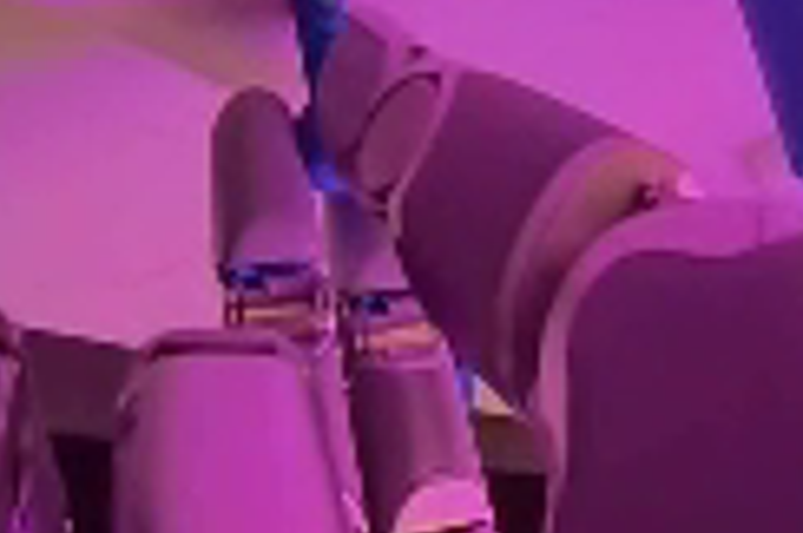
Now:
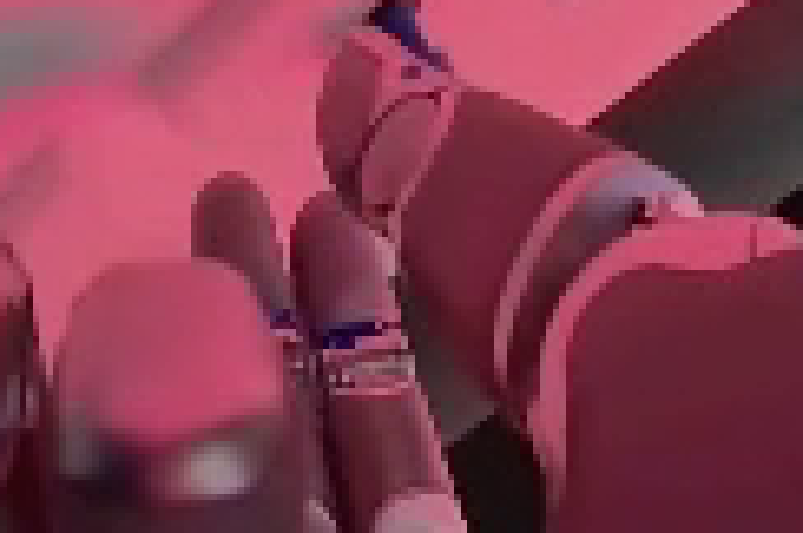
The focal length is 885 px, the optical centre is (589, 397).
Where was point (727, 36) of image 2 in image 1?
out of view
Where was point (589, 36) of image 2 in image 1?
out of view
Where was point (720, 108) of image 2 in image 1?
out of view
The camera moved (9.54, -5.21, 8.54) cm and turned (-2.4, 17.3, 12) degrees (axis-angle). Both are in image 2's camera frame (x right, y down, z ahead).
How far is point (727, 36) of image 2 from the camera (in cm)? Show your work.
Match in image 1: out of view, so can't triangulate
Estimated depth: about 31.0 cm
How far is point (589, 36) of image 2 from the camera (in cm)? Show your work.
Match in image 1: out of view, so can't triangulate
Estimated depth: about 22.9 cm
